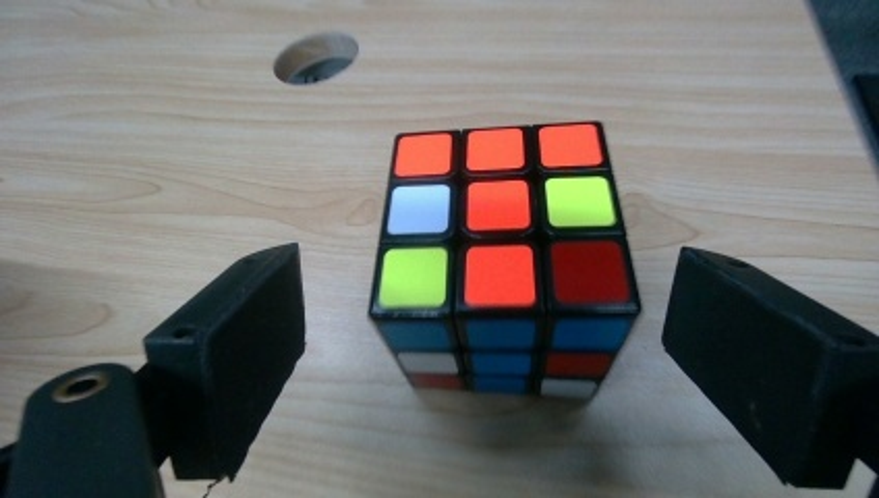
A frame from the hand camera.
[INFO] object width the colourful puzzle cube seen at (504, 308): 5.5 centimeters.
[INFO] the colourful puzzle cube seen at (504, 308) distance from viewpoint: 9.3 centimeters.
